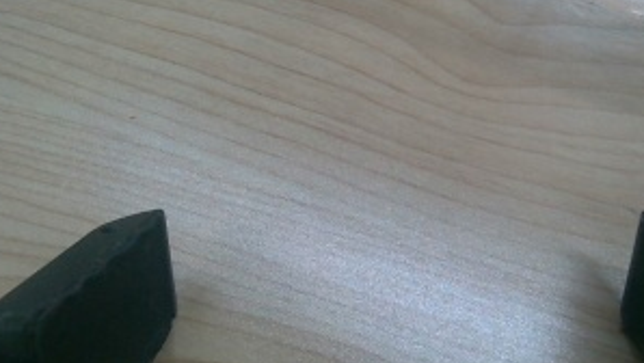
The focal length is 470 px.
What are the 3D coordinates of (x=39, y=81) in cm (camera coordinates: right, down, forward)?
(-7.6, -2.7, 13.3)

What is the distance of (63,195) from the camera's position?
4.52 inches

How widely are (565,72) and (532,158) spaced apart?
0.030 meters

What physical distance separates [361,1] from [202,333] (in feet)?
0.335

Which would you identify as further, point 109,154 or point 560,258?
point 109,154

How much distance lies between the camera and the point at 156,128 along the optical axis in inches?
4.83

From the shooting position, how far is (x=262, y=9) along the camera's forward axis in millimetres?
141

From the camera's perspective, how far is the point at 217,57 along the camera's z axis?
133 mm

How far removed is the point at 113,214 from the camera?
112 millimetres

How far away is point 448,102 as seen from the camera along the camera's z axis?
0.121 meters

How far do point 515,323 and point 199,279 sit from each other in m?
0.067

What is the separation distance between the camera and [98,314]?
0.066 meters

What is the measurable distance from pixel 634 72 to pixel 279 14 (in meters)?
0.100

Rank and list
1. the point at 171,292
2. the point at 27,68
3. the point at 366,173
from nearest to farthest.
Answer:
the point at 171,292, the point at 366,173, the point at 27,68

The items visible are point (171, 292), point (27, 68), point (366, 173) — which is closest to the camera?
point (171, 292)

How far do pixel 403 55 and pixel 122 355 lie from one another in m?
0.099

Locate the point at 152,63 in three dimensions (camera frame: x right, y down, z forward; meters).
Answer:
(-0.046, -0.032, 0.134)

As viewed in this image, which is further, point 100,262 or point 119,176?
point 119,176

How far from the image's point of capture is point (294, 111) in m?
0.122

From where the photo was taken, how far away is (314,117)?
0.121 meters

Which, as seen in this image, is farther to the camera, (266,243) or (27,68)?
(27,68)

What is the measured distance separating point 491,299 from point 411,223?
0.024 meters

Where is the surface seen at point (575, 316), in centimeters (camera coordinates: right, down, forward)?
(5.3, 2.8, 9.2)
